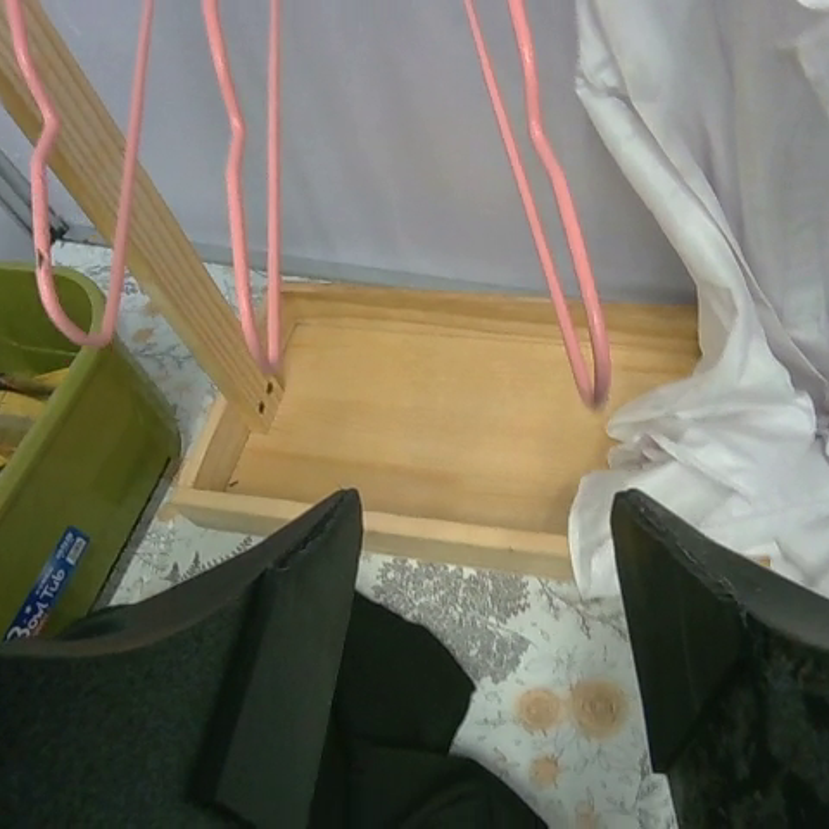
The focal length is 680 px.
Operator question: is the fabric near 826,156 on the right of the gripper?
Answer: yes
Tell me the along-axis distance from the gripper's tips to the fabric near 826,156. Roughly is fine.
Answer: around 23 cm
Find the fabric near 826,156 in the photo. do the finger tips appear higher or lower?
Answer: lower
